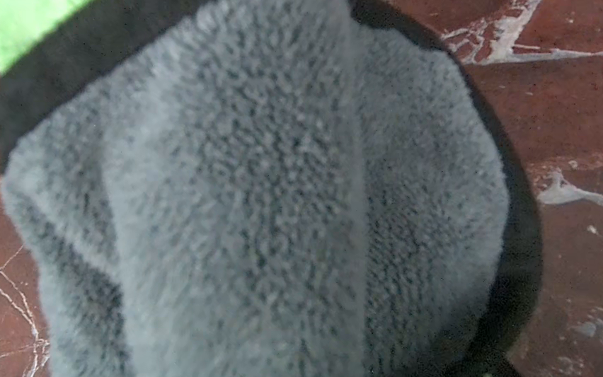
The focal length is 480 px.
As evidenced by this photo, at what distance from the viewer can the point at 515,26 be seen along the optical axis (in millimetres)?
234

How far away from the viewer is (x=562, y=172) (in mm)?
213

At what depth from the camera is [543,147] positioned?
8.55 inches

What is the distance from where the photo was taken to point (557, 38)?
8.96 inches

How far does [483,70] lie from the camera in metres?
0.23

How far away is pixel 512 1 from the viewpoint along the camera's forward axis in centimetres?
23.7

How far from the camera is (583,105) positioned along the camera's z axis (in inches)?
8.57

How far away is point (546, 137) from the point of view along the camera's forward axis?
0.716ft

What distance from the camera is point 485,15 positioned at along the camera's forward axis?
0.24 metres
